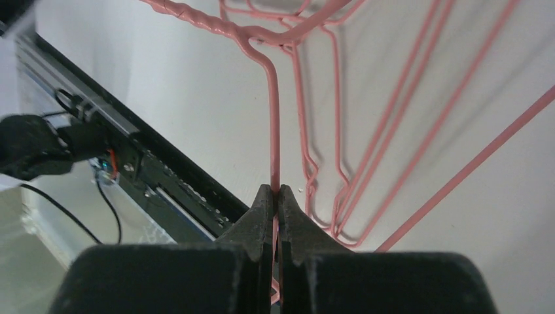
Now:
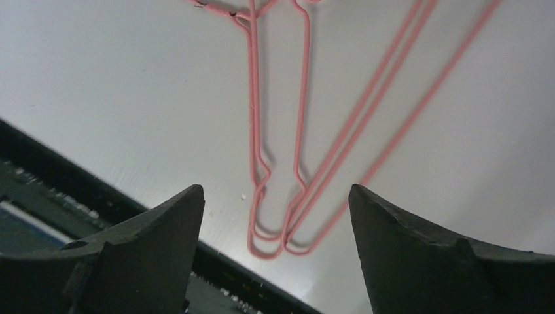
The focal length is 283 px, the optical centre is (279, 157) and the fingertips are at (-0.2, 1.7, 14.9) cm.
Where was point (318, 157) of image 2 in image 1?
[359, 154]
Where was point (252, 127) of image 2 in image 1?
[301, 131]
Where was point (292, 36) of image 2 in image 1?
[326, 54]
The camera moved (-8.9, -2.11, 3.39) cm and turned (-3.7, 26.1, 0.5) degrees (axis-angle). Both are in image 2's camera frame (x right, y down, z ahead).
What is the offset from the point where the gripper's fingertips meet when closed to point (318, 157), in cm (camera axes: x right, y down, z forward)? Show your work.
Same point in image 1: (359, 154)
Lens distortion: small
With the camera's turn undone = (359, 154) rotated by (3.7, -26.1, -0.5) degrees = (227, 136)
Shift in x = 227 − 318 = -91 px
Pixels from centre = 227 − 279 = -52 px
Depth = (focal length × move right − pixels from centre × move ahead) / shift = (283 × (-8.9) − (-52) × 3.39) / (-91) = (-2518.7 − (-176.28)) / (-91) = -2342.42 / (-91) = 25.7 cm
Right of the camera = (x − centre x) × depth / focal length = (318 − 279) × 25.7 / 283 = 3.5 cm
Down from the camera = (y − centre y) × depth / focal length = (157 − 157) × 25.7 / 283 = 0.0 cm
Offset = (right, down, depth) − fingertips = (3.5, 0.0, 25.7) − (-0.2, 1.7, 14.9) = (3.7, -1.7, 10.8) cm
Between the fingers? no
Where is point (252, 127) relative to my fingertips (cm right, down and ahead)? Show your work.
Same point in image 1: (301, 131)
Lens distortion: small
With the camera's turn undone = (301, 131) rotated by (3.7, -26.1, -0.5) degrees = (166, 110)
Shift in x = 166 − 252 = -86 px
Pixels from centre = 166 − 279 = -113 px
Depth = (focal length × move right − pixels from centre × move ahead) / shift = (283 × (-8.9) − (-113) × 3.39) / (-86) = (-2518.7 − (-383.07)) / (-86) = -2135.63 / (-86) = 24.8 cm
Right of the camera = (x − centre x) × depth / focal length = (252 − 279) × 24.8 / 283 = -2.4 cm
Down from the camera = (y − centre y) × depth / focal length = (127 − 157) × 24.8 / 283 = -2.6 cm
Offset = (right, down, depth) − fingertips = (-2.4, -2.6, 24.8) − (-0.2, 1.7, 14.9) = (-2.2, -4.3, 9.9) cm
Between the fingers? no
